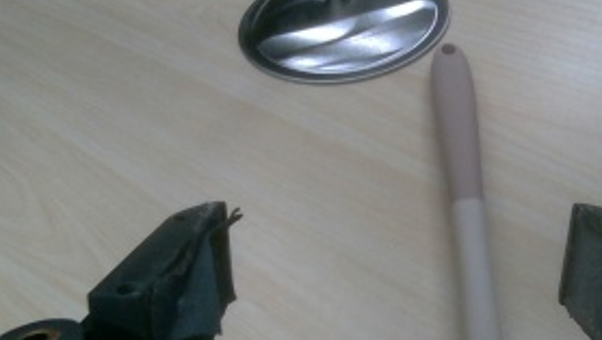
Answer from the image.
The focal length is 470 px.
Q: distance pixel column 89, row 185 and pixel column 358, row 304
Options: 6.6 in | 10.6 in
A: 6.6 in
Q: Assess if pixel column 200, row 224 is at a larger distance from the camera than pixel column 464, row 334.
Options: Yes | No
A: No
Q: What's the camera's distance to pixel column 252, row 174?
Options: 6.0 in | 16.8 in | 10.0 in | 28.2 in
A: 10.0 in
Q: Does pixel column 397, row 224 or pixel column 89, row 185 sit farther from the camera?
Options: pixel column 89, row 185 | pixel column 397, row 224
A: pixel column 89, row 185
